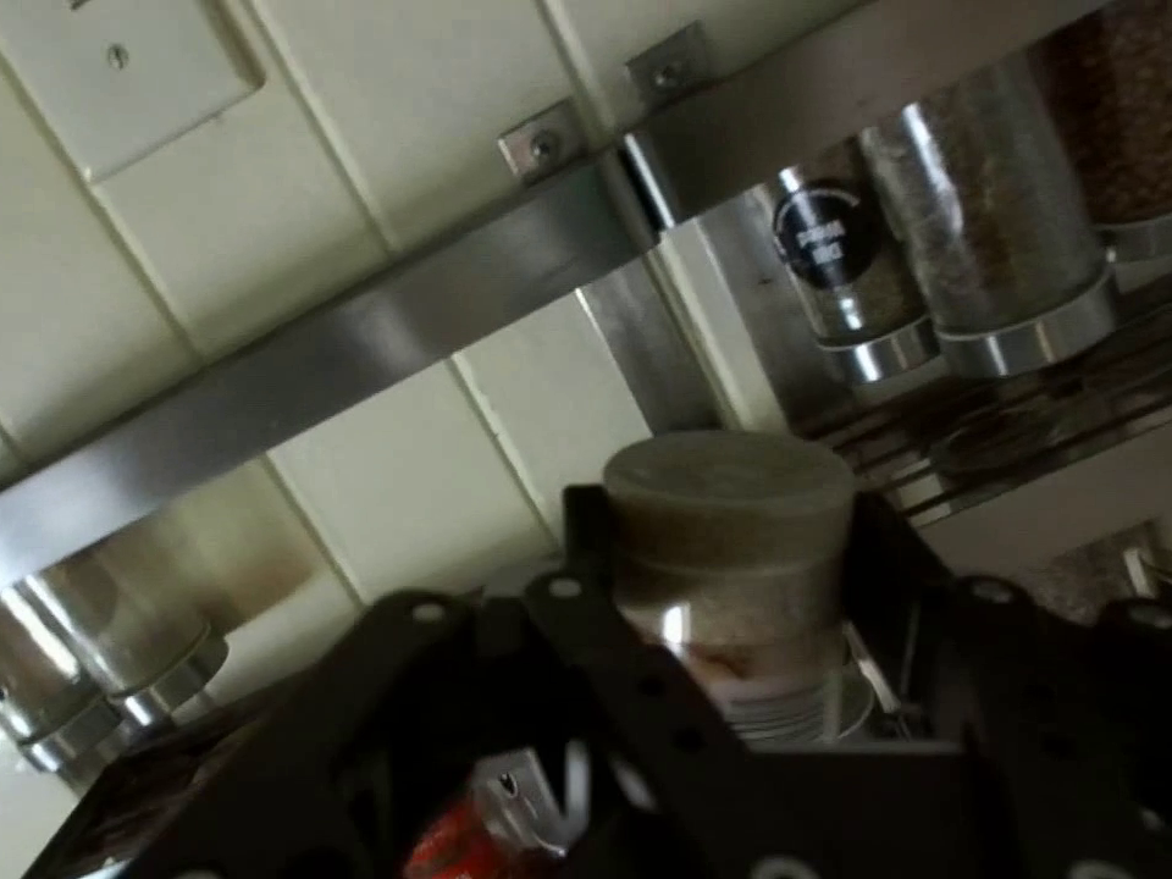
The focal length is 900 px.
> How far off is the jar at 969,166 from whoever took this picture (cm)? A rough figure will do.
Looks like 22 cm.
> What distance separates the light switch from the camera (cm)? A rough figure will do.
About 29 cm from the camera.
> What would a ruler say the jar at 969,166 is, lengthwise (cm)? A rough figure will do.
It measures roughly 8 cm.
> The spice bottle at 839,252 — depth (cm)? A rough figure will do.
Looks like 26 cm.
